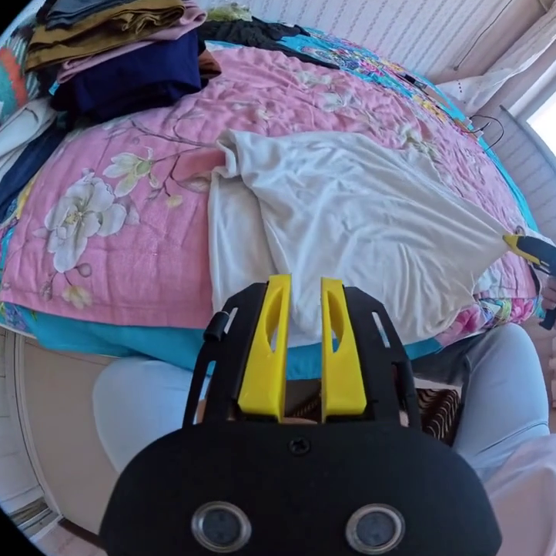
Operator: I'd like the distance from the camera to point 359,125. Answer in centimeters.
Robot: 40.7 centimeters
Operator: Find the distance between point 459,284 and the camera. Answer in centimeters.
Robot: 27.3 centimeters
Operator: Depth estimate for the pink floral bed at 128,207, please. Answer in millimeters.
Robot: 221 millimeters
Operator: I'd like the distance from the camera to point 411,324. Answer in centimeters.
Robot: 26.1 centimeters
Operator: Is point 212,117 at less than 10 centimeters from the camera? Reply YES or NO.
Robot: NO
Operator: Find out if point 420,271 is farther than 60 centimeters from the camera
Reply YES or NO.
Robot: NO
